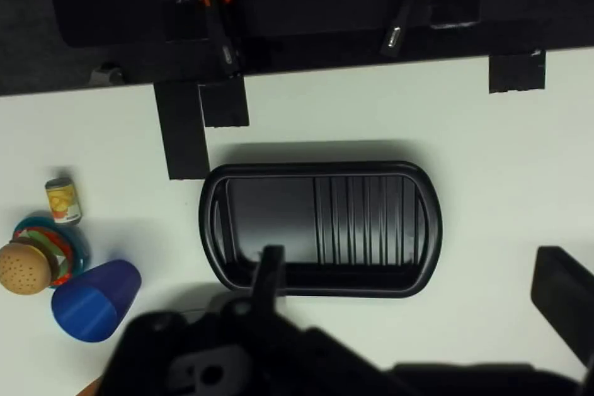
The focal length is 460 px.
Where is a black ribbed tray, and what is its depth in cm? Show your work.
Position in the image: (266, 216)
Endpoints: (199, 229), (442, 229)
Span in pixels = 442 - 199 = 243 px
True span: about 26.3 cm
Distance from the camera = focal length * true span / span in pixels = 460 * 26.3 / 243 = 49.8 cm
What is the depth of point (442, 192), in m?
0.487
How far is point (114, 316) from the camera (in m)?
0.523
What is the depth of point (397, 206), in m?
0.491
